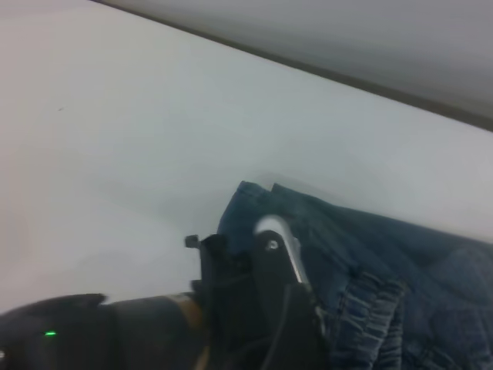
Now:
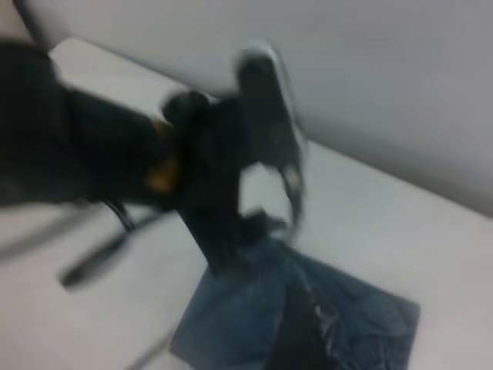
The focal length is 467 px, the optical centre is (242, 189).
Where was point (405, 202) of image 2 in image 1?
[411, 134]
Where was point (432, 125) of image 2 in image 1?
[441, 13]
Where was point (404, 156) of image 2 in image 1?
[410, 64]
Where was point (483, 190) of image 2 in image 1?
out of view
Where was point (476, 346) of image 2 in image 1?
out of view
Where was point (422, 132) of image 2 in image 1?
[428, 27]
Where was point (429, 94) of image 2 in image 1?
out of view
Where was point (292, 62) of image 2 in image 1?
out of view
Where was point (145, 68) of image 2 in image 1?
out of view
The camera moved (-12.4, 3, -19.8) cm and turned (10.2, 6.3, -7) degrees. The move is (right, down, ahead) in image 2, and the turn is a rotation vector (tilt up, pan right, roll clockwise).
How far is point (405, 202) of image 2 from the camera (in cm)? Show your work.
Same point in image 1: (411, 134)
Lens distortion: small
Without the rotation = (411, 134) rotated by (-10.2, -6.3, 7) degrees = (355, 235)
Disparity in x = 355 - 405 = -50 px
Pixels from centre = 355 - 242 = 113 px
Depth = (focal length * move right - pixels from centre * move ahead) / disparity = (467 * (-12.4) - 113 * (-19.8)) / (-50) = (-5790.8 - (-2237.4)) / (-50) = -3553.4 / (-50) = 71.1 cm
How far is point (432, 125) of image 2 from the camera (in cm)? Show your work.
Same point in image 1: (441, 13)
Lens distortion: small
Without the rotation = (441, 13) rotated by (-10.2, -6.3, 7) degrees = (389, 128)
Disparity in x = 389 - 432 = -43 px
Pixels from centre = 389 - 242 = 147 px
Depth = (focal length * move right - pixels from centre * move ahead) / disparity = (467 * (-12.4) - 147 * (-19.8)) / (-43) = (-5790.8 - (-2910.6)) / (-43) = -2880.2 / (-43) = 67.0 cm
